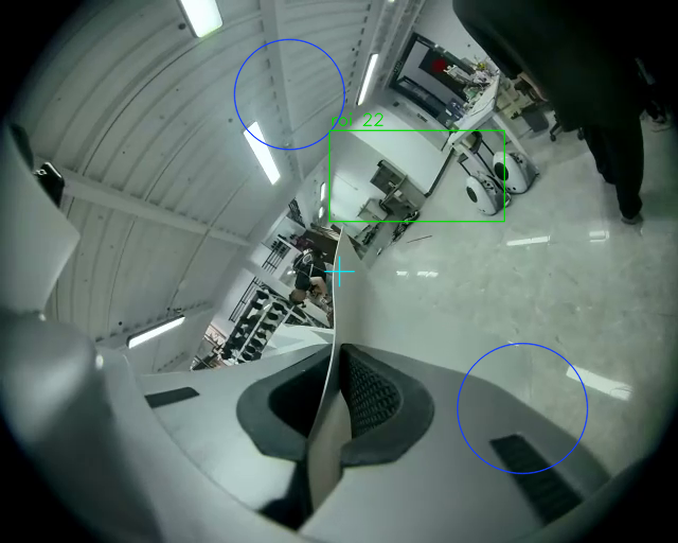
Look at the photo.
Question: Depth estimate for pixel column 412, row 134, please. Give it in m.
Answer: 3.30

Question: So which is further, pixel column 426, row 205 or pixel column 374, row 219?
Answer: pixel column 374, row 219

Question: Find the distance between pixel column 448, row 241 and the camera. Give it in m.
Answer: 1.93

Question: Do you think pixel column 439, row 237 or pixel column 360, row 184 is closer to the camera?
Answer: pixel column 439, row 237

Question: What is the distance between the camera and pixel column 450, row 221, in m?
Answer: 2.12

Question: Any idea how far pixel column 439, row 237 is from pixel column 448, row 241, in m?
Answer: 0.31

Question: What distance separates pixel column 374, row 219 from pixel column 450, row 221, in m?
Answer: 3.66

